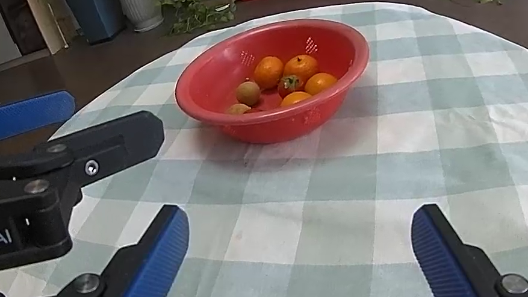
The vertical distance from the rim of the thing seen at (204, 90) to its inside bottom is 0.06 m.
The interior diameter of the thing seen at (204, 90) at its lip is 0.18 m.
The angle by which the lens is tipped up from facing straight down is 52°.
